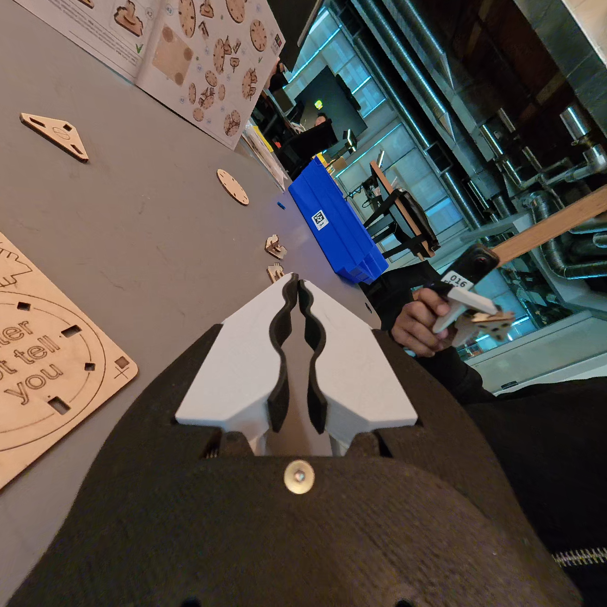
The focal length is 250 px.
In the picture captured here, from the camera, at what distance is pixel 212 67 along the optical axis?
0.314m

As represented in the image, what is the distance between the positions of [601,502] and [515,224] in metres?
4.612

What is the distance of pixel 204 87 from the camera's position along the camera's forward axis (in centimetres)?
32.1

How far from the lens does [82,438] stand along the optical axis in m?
0.089

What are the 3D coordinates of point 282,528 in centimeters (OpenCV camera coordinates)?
(-0.4, 3.9, 4.4)

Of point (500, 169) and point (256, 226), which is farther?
point (500, 169)

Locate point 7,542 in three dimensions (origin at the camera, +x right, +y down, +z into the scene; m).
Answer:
(-0.078, 0.063, 0.067)

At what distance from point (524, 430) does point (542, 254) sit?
4610 millimetres

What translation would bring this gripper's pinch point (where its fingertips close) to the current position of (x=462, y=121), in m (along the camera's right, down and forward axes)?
(2.573, -2.926, 3.963)

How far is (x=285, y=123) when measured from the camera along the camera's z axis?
96.72 inches

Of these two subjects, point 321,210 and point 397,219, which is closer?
point 321,210

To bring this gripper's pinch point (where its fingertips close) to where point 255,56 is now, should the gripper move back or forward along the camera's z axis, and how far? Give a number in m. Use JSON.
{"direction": "forward", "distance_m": 0.203}

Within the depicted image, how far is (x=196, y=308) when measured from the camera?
0.168 metres

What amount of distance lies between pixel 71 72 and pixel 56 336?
0.223 m

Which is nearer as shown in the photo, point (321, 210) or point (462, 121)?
point (321, 210)

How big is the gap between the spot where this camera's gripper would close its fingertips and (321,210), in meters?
0.496

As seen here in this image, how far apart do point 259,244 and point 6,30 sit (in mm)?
225

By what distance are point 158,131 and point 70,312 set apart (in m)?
0.234

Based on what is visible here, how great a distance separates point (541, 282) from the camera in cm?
463.0

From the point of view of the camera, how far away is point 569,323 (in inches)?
126.46

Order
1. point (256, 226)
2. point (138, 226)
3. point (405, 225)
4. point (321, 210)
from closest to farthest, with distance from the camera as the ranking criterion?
point (138, 226) → point (256, 226) → point (321, 210) → point (405, 225)

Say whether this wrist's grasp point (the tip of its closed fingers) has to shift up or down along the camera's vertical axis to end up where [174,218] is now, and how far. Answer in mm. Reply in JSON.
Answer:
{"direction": "up", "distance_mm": 53}

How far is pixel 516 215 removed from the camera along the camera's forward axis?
12.577 ft

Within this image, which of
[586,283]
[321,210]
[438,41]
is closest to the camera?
[321,210]

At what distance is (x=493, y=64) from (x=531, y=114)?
0.893 m

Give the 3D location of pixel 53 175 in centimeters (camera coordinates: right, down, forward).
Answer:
(-13.1, -6.7, 13.4)

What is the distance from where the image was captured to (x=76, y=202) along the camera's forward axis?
0.448 ft
